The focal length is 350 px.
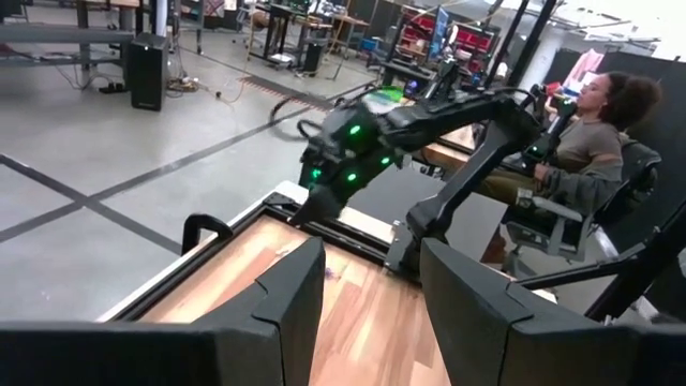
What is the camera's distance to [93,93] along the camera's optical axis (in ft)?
10.448

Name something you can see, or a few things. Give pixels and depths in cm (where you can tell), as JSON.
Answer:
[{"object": "table", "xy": [370, 268], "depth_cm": 75.9}, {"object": "person", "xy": [584, 139]}]

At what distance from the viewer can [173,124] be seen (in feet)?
10.223

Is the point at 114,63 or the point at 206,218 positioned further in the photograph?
the point at 114,63

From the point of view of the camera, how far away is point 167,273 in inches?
22.73

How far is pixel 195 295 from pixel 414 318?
39.8 centimetres

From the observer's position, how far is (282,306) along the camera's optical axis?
63 millimetres

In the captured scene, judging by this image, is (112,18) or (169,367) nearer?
(169,367)

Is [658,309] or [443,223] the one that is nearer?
[443,223]

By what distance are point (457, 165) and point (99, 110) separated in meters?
2.997

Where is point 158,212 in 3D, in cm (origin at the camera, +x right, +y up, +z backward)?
(-111.0, -10.1, -204.8)

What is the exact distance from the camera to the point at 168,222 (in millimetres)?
2000

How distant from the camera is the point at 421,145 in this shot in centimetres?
55.5

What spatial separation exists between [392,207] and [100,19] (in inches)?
146.23

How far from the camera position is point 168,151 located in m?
2.689

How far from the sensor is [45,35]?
2781 mm

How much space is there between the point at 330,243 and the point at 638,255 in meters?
0.580

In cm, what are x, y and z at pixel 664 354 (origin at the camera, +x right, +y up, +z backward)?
(3.3, -1.6, -3.6)
